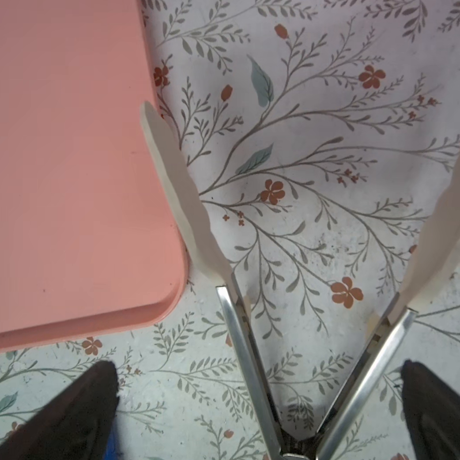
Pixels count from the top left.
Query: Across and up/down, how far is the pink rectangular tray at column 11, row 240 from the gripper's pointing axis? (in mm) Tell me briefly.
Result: Go 177 mm left and 27 mm down.
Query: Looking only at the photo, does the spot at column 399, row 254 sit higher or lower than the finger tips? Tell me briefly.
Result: The spot at column 399, row 254 is higher in the photo.
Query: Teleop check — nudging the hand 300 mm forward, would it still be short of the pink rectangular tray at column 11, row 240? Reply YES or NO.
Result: NO
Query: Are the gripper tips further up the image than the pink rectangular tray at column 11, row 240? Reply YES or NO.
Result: NO.
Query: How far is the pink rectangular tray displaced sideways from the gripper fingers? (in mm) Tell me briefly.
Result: Just about 177 mm left.
